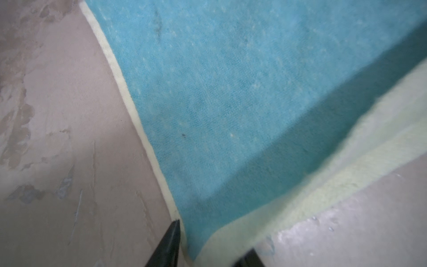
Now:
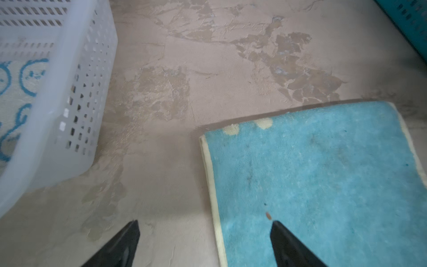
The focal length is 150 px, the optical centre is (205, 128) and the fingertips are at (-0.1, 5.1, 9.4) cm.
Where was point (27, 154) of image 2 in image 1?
out of view
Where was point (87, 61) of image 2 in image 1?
out of view
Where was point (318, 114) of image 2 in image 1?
out of view
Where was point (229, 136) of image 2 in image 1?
out of view
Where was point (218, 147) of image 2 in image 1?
[103, 2]
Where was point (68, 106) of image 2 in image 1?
out of view
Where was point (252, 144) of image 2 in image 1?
out of view
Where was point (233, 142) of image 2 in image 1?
out of view
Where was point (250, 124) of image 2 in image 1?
out of view
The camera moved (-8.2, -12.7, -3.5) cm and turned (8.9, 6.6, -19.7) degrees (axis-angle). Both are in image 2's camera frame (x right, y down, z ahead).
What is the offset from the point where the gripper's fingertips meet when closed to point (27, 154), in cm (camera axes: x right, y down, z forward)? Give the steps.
Match in image 1: out of view, so can't triangulate
Estimated depth ≈ 7.9 cm
Right of the camera = (x − centre x) × depth / focal length = (27 − 205) × 7.9 / 150 = -9.4 cm
Down from the camera = (y − centre y) × depth / focal length = (154 − 128) × 7.9 / 150 = 1.4 cm
From the fingertips = (right, down, depth) − fingertips = (-9.4, 1.4, 7.9) − (-0.1, 5.1, 9.4) = (-9.3, -3.7, -1.5) cm
Is that point where the fingertips would close? no
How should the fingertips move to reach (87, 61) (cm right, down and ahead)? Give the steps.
Match in image 1: out of view, so can't triangulate
Estimated depth ≈ 14.4 cm
Right of the camera ≈ -11.3 cm
Down from the camera ≈ -6.1 cm
From the fingertips = (right, down, depth) − fingertips = (-11.3, -6.1, 14.4) − (-0.1, 5.1, 9.4) = (-11.2, -11.2, 5.0) cm
Is that point where the fingertips would close? no
